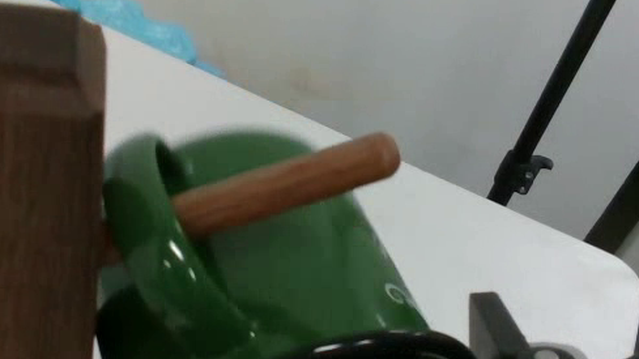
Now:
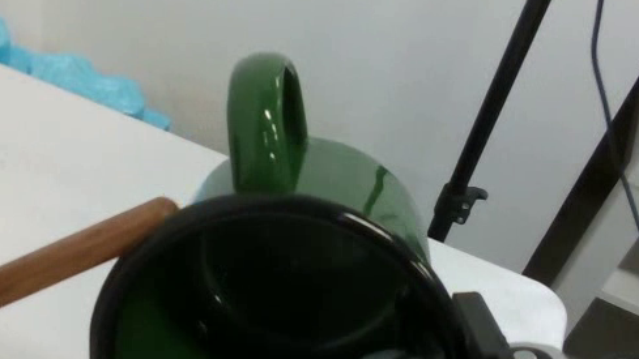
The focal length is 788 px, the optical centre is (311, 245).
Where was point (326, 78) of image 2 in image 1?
[382, 39]
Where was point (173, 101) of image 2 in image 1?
[221, 58]
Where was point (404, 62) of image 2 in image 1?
[467, 23]
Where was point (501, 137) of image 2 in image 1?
[565, 108]
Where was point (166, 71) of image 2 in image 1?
[216, 26]
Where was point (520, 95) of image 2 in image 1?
[590, 63]
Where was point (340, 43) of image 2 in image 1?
[400, 1]
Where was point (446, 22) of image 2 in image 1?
out of view
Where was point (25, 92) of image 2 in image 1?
hidden
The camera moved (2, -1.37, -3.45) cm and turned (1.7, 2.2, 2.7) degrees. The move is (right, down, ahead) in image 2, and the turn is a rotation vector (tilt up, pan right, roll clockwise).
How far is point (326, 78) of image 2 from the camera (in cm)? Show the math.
Same point in image 1: (382, 39)
Lens distortion: small
Without the rotation = (382, 39) rotated by (-1.7, -2.2, -2.7) degrees = (342, 62)
Shift in x = 342 − 326 = 16 px
Pixels from centre = 342 − 311 = 31 px
Depth = (focal length × move right − pixels from centre × move ahead) / shift = (788 × 2 − 31 × (-3.45)) / 16 = (1576 − (-106.95)) / 16 = 1682.95 / 16 = 105.2 cm
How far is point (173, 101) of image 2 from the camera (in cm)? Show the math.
Same point in image 1: (221, 58)
Lens distortion: small
Without the rotation = (221, 58) rotated by (-1.7, -2.2, -2.7) degrees = (183, 87)
Shift in y = 87 − 101 = -14 px
Pixels from centre = 87 − 245 = -158 px
Depth = (focal length × move down − pixels from centre × move ahead) / shift = (788 × (-1.37) − (-158) × (-3.45)) / (-14) = (-1079.56 − 545.1) / (-14) = -1624.66 / (-14) = 116.0 cm
